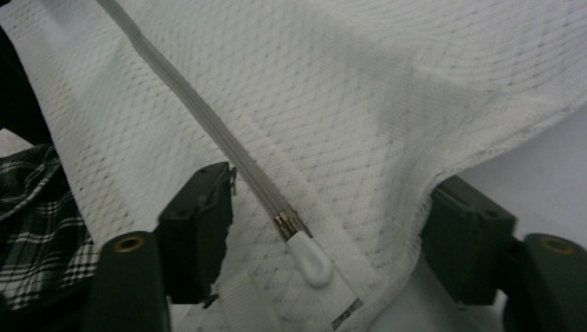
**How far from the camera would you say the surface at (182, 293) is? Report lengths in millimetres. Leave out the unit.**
73

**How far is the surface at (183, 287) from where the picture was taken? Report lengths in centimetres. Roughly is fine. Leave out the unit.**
7

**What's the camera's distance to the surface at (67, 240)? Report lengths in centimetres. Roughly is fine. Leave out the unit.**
21

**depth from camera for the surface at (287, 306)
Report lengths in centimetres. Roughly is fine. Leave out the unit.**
9

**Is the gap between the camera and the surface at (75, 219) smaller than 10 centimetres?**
no

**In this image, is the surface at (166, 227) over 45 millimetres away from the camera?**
yes

